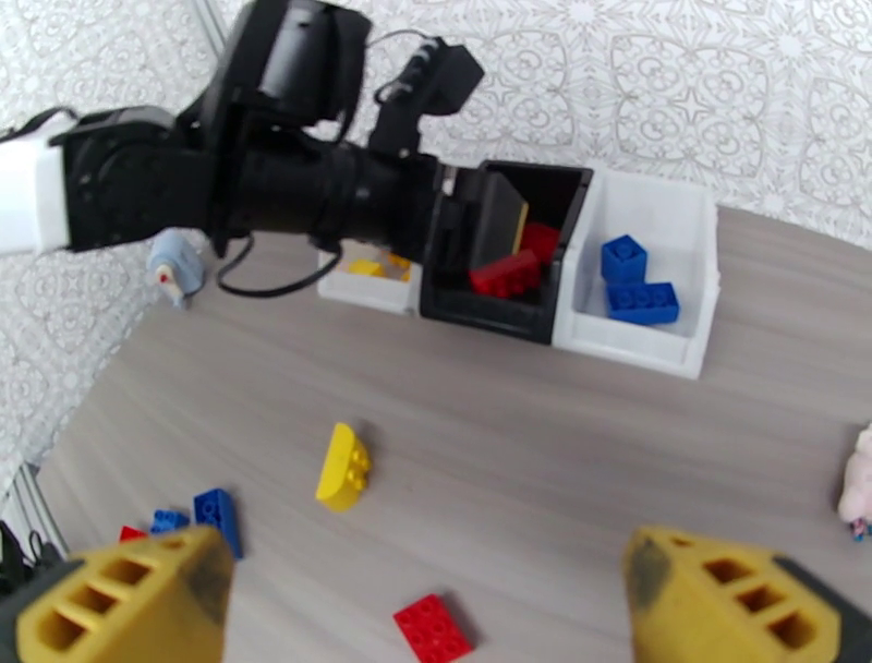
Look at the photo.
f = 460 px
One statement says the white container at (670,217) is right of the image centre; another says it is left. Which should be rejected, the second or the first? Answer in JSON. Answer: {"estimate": "the second"}
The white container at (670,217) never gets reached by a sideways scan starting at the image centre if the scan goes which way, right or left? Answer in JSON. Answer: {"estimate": "left"}
